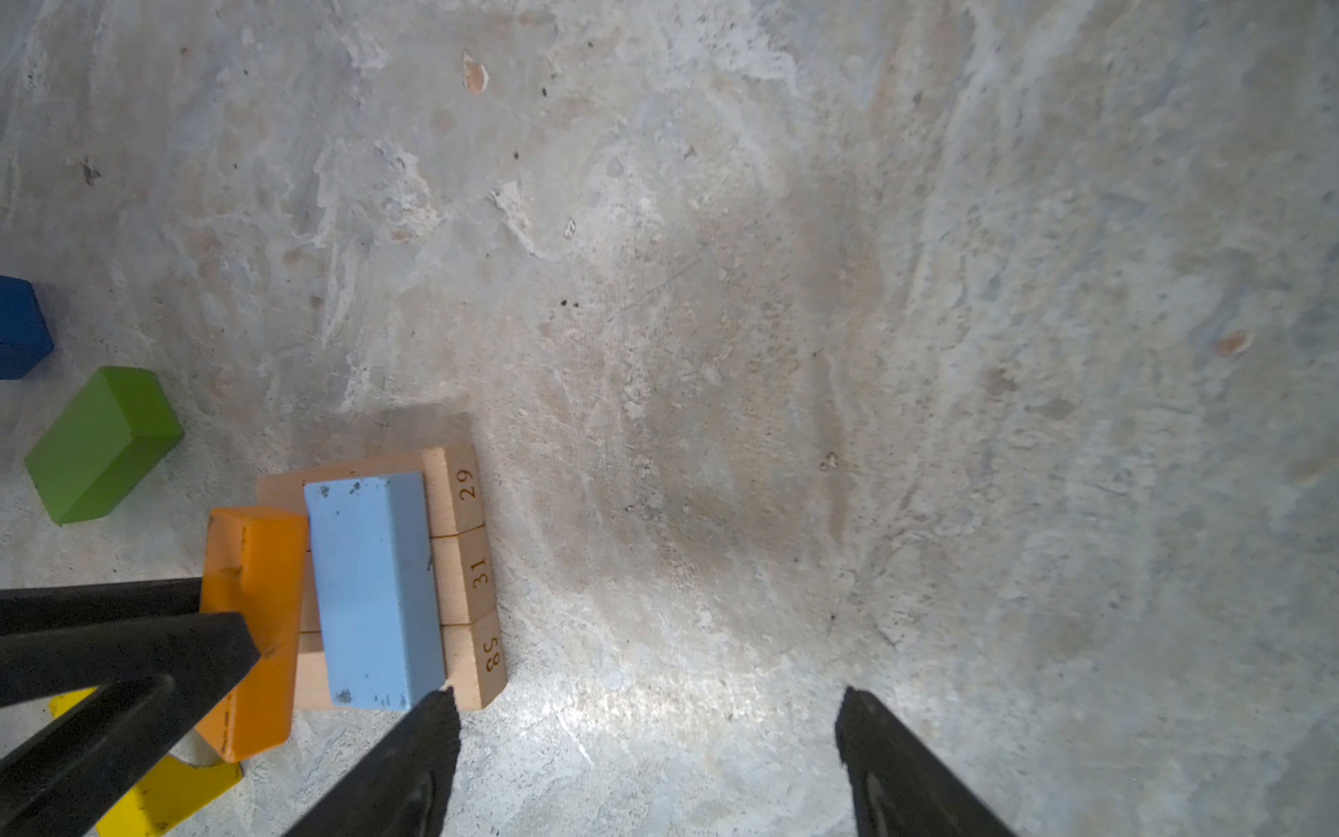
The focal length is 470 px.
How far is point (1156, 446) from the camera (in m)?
0.106
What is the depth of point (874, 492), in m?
0.121
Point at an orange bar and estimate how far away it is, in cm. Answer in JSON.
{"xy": [258, 538], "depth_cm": 12.9}
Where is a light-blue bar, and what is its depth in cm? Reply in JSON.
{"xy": [369, 513], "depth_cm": 12.7}
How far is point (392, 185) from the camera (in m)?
0.152
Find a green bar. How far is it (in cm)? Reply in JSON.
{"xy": [114, 431], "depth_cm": 17.1}
